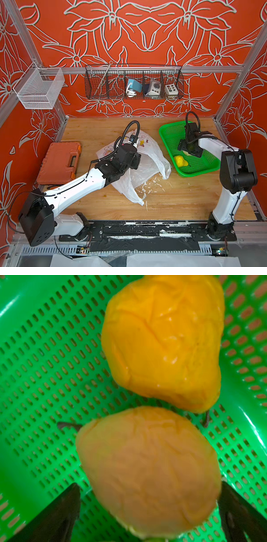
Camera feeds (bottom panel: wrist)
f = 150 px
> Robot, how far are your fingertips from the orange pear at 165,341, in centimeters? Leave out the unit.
8.3
